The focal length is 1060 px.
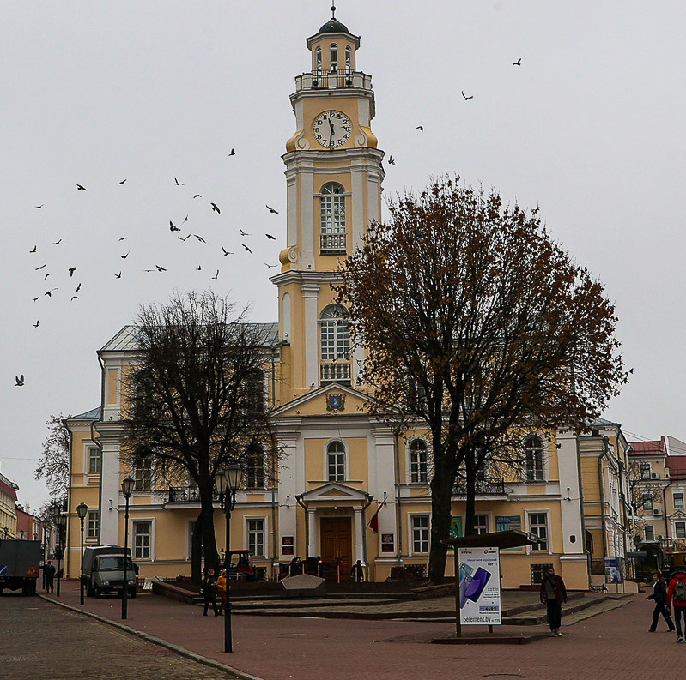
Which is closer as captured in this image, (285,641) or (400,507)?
(285,641)

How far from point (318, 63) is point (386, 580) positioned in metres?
29.7

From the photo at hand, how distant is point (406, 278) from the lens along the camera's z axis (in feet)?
121

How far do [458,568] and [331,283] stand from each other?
94.5ft

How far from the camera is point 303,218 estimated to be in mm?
57634

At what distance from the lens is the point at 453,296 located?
36249mm

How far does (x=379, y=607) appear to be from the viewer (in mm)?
33966

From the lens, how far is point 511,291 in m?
36.0

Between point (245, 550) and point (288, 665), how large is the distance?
35.7 metres

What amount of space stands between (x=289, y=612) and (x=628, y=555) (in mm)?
46330

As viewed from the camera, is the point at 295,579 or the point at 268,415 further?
the point at 268,415

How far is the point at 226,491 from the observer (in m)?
25.9

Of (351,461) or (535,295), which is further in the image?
(351,461)

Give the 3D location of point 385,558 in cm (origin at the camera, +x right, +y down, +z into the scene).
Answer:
(214, 1089, 5270)

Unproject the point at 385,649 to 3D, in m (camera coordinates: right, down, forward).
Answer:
(0.85, 6.13, 20.91)

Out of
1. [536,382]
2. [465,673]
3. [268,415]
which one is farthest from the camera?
[268,415]

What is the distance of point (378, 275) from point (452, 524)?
16.4 m

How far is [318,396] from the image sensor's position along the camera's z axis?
5475 cm

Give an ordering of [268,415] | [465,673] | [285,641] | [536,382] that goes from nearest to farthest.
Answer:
[465,673], [285,641], [536,382], [268,415]

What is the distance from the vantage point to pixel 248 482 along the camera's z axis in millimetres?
53357

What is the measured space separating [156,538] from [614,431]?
1385 inches

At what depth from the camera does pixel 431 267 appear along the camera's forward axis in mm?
36457

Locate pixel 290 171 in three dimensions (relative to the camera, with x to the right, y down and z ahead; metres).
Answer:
(-2.87, -9.21, 58.47)
